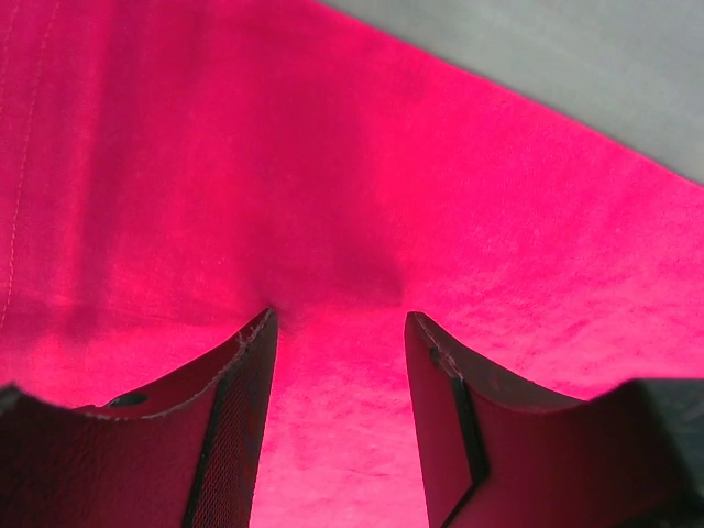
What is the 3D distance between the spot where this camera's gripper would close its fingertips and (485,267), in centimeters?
5.6

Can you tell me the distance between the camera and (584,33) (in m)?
0.13

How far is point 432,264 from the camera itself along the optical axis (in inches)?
6.10

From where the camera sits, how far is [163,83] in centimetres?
11.5

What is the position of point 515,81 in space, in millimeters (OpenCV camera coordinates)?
(51, -58, 134)

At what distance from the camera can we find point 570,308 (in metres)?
0.17

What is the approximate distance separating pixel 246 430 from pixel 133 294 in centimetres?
6.5

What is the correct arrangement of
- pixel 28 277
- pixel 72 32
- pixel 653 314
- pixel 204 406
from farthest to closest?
pixel 653 314 > pixel 28 277 > pixel 72 32 > pixel 204 406

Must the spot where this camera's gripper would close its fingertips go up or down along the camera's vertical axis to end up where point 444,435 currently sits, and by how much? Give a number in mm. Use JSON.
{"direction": "down", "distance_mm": 17}

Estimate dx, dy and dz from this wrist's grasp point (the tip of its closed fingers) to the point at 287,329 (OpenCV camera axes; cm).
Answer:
(-2.0, 0.4, 0.6)

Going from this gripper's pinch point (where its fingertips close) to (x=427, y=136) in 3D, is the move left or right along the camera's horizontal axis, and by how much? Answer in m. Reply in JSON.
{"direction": "right", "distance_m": 0.027}

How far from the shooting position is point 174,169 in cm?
12.5

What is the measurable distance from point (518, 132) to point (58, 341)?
6.53 inches

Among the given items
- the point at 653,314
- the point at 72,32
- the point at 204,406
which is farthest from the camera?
the point at 653,314

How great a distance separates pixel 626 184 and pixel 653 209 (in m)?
0.02

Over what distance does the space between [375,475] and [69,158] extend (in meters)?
0.17

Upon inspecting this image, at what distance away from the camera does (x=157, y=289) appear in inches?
5.48

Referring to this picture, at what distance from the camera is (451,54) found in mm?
126

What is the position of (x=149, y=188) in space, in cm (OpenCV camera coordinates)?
(-6.0, -2.3, 12.6)

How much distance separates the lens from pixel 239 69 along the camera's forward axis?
11.6 centimetres

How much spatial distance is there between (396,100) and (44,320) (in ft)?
0.43

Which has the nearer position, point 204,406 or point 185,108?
point 204,406

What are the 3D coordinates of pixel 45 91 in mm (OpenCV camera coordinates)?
(-79, -45, 110)

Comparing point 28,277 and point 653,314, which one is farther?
point 653,314

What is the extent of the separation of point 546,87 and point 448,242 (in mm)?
58

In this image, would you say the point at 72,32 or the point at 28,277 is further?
the point at 28,277

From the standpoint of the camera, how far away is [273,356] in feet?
0.46
